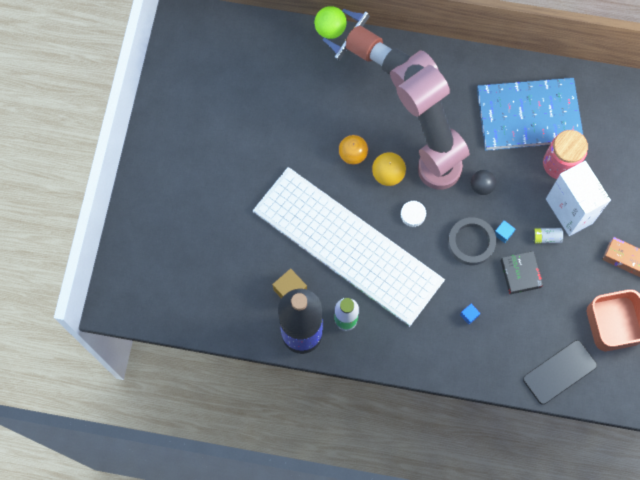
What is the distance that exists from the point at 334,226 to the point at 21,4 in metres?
1.423

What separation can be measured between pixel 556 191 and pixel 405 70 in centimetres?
42.1

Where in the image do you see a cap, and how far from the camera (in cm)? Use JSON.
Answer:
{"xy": [413, 214], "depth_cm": 256.6}

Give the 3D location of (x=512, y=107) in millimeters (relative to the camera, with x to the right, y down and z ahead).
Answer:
(440, -303, 2638)

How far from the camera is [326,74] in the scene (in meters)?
2.683

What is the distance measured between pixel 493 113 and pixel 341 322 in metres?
0.612

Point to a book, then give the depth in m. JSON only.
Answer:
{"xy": [527, 112], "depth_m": 2.634}

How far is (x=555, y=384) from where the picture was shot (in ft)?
8.102

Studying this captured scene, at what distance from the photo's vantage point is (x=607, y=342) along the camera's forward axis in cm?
250.0

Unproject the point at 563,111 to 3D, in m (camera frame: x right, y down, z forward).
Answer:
(0.556, -0.294, 2.635)

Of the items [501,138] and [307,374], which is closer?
[501,138]

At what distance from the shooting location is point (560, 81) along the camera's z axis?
2656 millimetres

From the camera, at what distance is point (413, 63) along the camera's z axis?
2.499 m

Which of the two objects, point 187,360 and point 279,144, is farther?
point 187,360

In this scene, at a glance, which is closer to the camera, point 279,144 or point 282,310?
point 282,310

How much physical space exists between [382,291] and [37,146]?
1.277 m

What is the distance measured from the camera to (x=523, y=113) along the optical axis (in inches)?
103.68

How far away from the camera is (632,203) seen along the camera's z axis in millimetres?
2593

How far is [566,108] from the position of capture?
2.637 meters
